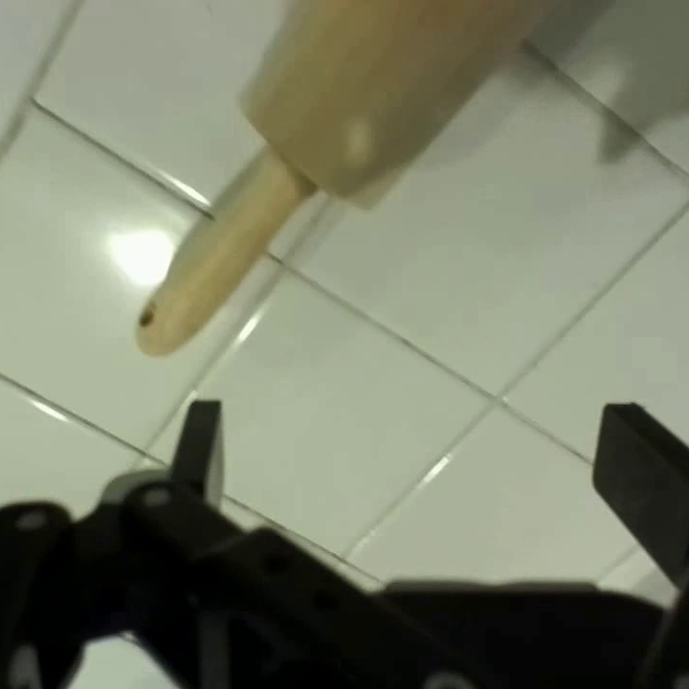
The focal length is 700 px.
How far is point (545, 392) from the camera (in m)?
0.302
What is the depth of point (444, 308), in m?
0.285
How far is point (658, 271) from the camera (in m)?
0.277
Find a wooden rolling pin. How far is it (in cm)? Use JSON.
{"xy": [375, 68], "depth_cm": 18.8}
